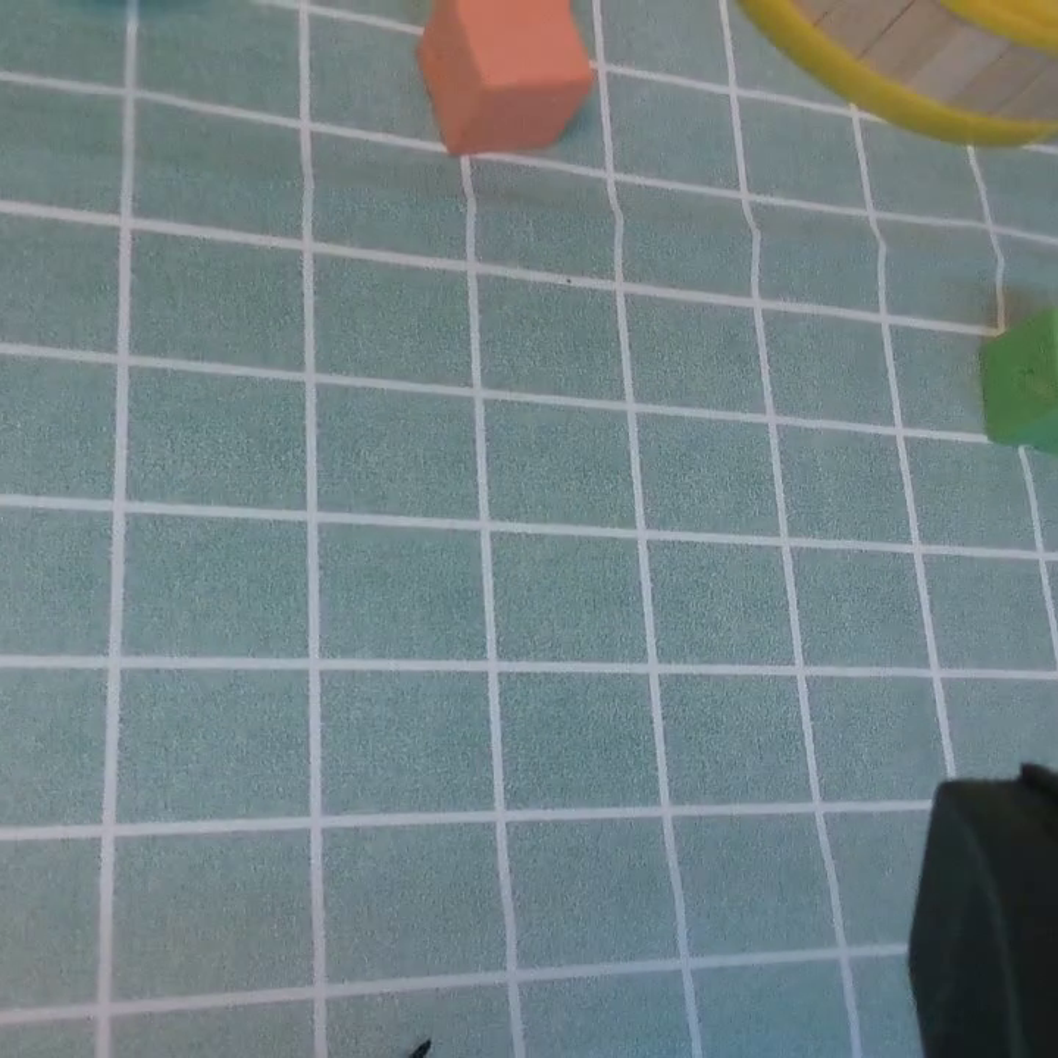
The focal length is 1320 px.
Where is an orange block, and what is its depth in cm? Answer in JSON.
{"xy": [503, 63], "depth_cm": 36.5}
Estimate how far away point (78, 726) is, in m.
0.31
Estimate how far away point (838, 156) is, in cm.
44.8
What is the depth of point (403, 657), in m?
0.34
